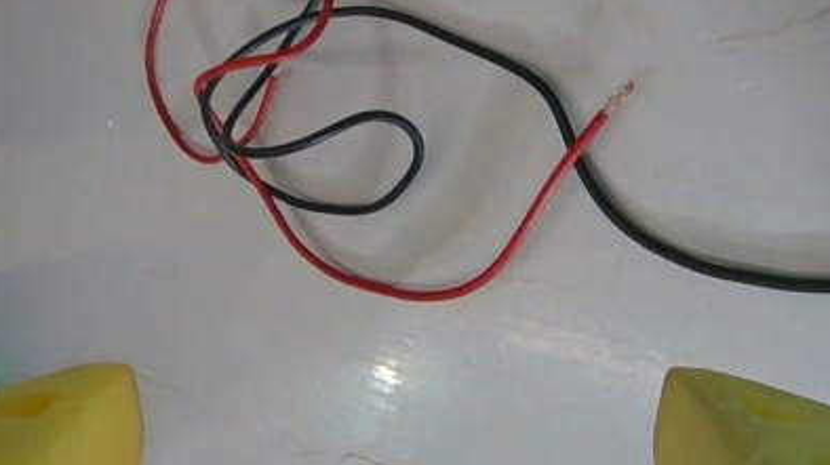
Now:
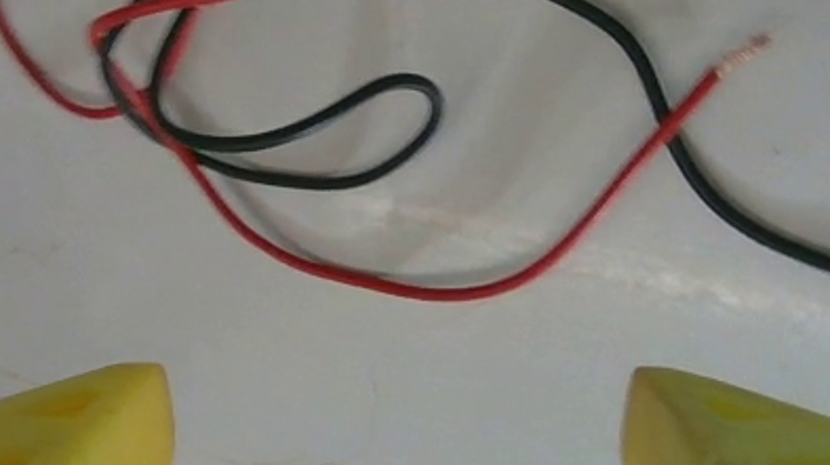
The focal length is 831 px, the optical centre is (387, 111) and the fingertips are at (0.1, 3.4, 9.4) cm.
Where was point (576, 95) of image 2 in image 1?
[520, 139]
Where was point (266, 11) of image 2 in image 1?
[323, 83]
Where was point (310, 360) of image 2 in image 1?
[346, 358]
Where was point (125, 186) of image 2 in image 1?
[226, 216]
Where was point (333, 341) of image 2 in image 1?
[362, 341]
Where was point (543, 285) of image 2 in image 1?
[502, 286]
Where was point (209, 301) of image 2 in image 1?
[278, 310]
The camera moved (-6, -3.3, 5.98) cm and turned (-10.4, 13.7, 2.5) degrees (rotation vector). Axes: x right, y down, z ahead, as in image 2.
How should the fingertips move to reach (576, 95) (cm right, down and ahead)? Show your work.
In image 1: (520, 139)
Lens distortion: small
Corrected for the turn = (520, 139) rotated by (10.4, -13.7, -2.5) degrees = (318, -14)
Shift in x = 318 - 576 = -258 px
Pixels from centre = 318 - 387 = -69 px
Depth = (focal length * move right - pixels from centre * move ahead) / shift = (831 * (-6) - (-69) * 5.98) / (-258) = (-4986 - (-412.62)) / (-258) = -4573.38 / (-258) = 17.7 cm
Right of the camera = (x - centre x) * depth / focal length = (576 - 387) * 17.7 / 831 = 4.0 cm
Down from the camera = (y - centre y) * depth / focal length = (95 - 111) * 17.7 / 831 = -0.3 cm
From the fingertips = (right, down, depth) - fingertips = (4.0, -0.3, 17.7) - (0.1, 3.4, 9.4) = (3.9, -3.7, 8.3) cm
If I closed now, would that point be between the fingertips? no
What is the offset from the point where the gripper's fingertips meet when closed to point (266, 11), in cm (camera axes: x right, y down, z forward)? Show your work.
In image 1: (323, 83)
Lens distortion: small
Corrected for the turn = (323, 83) rotated by (10.4, -13.7, -2.5) degrees = (106, -69)
Shift in x = 106 - 266 = -160 px
Pixels from centre = 106 - 387 = -281 px
Depth = (focal length * move right - pixels from centre * move ahead) / shift = (831 * (-6) - (-281) * 5.98) / (-160) = (-4986 - (-1680.38)) / (-160) = -3305.62 / (-160) = 20.7 cm
Right of the camera = (x - centre x) * depth / focal length = (266 - 387) * 20.7 / 831 = -3.0 cm
Down from the camera = (y - centre y) * depth / focal length = (11 - 111) * 20.7 / 831 = -2.5 cm
From the fingertips = (right, down, depth) - fingertips = (-3.0, -2.5, 20.7) - (0.1, 3.4, 9.4) = (-3.1, -5.9, 11.3) cm
If I closed now, would that point be between the fingertips? no
